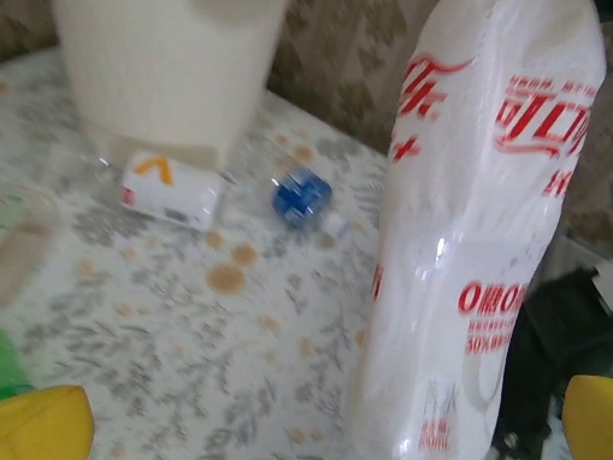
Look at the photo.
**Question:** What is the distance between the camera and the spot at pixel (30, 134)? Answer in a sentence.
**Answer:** The distance between the camera and the spot at pixel (30, 134) comes out to 57.7 centimetres.

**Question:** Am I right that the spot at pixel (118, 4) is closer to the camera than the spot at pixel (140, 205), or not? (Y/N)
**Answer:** Y

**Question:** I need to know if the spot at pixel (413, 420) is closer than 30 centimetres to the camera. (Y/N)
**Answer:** Y

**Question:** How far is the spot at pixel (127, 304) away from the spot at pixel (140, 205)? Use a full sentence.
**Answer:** From the spot at pixel (127, 304) to the spot at pixel (140, 205) it is 11.0 centimetres.

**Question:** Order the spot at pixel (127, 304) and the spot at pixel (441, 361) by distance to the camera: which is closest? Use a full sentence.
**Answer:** Out of the spot at pixel (127, 304) and the spot at pixel (441, 361), closest to the camera is the spot at pixel (441, 361).

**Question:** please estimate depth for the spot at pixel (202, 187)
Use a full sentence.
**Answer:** In camera coordinates, the spot at pixel (202, 187) has a depth of 50.2 centimetres.

